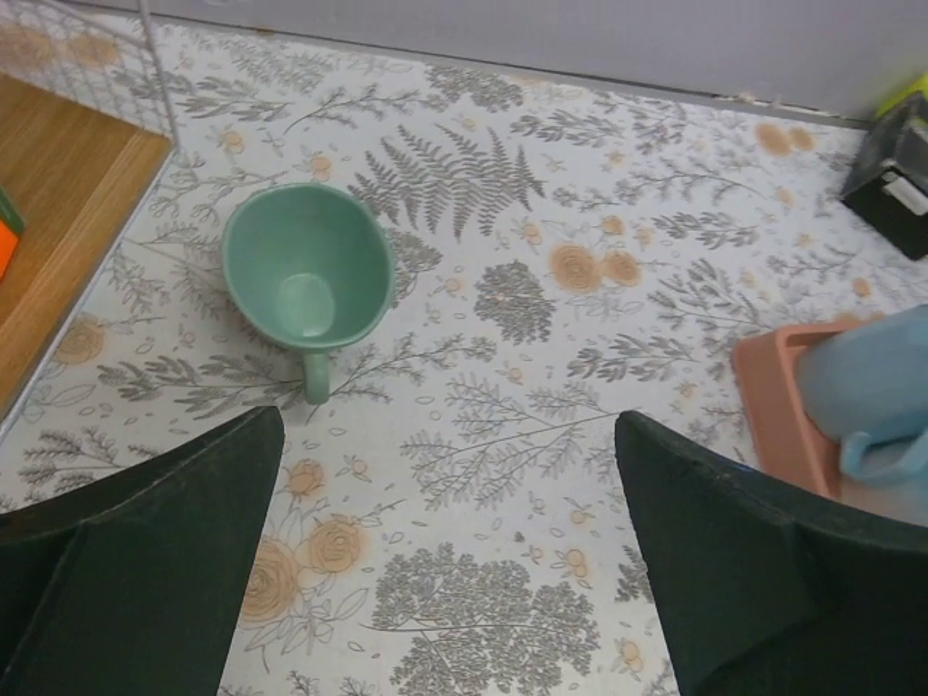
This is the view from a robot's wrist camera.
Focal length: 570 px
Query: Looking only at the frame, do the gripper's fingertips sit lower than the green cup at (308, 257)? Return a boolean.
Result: True.
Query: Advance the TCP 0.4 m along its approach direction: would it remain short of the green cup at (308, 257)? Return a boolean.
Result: False
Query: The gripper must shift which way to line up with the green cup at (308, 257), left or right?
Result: Should be left.
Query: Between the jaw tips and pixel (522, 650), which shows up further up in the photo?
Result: In the photo, the jaw tips appear further up.
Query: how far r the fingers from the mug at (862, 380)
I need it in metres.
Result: approx 0.351 m
